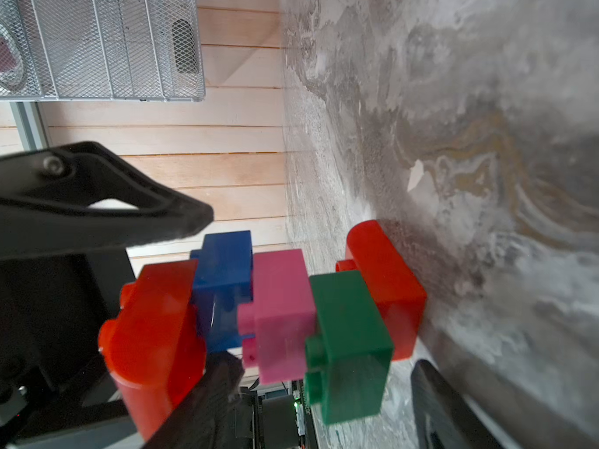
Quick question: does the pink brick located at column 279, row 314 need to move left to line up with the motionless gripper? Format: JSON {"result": false}
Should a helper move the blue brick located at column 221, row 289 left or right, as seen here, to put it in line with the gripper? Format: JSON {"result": "right"}
